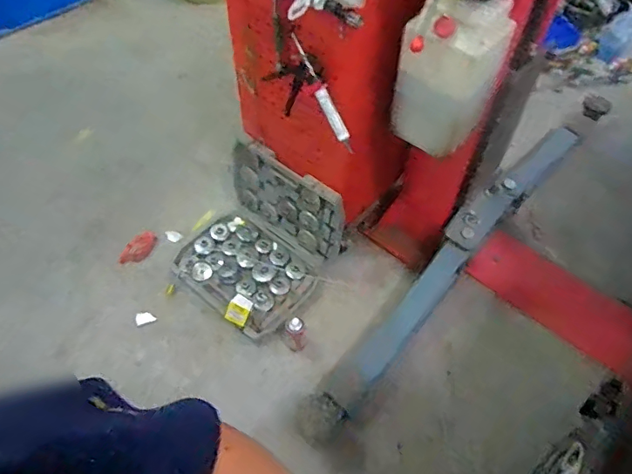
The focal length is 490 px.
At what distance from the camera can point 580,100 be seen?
249.2cm

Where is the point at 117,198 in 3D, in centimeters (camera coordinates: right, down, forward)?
(-82.6, -16.2, 204.1)

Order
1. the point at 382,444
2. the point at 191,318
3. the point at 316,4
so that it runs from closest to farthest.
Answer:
the point at 316,4, the point at 382,444, the point at 191,318

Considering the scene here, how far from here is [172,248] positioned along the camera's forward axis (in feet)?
6.332

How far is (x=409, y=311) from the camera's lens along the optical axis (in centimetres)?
156.6

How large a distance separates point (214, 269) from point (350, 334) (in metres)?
0.548

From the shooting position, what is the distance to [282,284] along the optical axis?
1.769 meters

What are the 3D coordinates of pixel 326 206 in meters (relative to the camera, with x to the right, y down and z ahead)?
(0.035, -0.102, 1.612)

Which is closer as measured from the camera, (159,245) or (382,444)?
(382,444)

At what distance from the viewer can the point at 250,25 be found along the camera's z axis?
4.494 feet

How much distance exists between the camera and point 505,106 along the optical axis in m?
1.330

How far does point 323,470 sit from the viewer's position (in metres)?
1.473

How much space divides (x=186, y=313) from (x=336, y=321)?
52.9 cm

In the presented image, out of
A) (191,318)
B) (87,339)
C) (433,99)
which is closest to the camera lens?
(433,99)

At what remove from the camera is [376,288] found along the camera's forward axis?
1.797 m

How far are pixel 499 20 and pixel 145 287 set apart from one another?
153.7 cm

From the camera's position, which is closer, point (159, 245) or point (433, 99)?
point (433, 99)

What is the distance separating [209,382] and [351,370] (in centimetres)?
46.2

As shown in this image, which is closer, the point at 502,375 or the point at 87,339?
the point at 502,375

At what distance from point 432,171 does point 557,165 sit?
605mm

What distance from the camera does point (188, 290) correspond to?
1.762m

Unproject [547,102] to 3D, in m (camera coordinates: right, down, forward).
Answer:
(1.240, -0.720, 2.591)

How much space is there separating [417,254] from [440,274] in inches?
11.51
